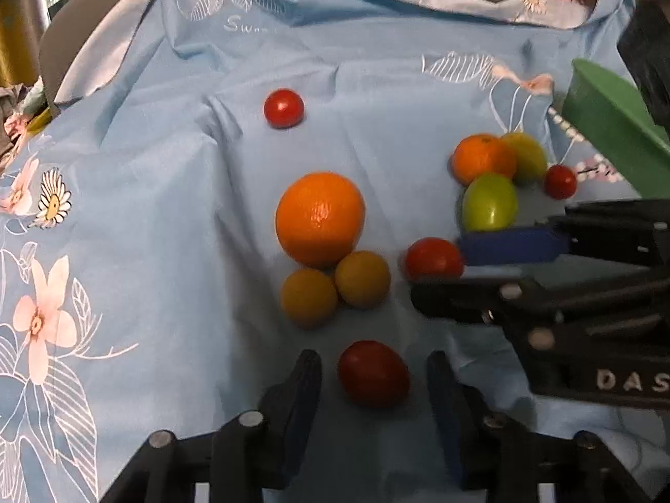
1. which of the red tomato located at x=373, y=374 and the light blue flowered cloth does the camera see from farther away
the light blue flowered cloth
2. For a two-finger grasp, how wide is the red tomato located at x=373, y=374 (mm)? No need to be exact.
28 mm
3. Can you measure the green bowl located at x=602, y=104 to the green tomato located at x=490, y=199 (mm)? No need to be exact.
157 mm
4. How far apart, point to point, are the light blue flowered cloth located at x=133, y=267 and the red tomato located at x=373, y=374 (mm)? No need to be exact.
151 mm
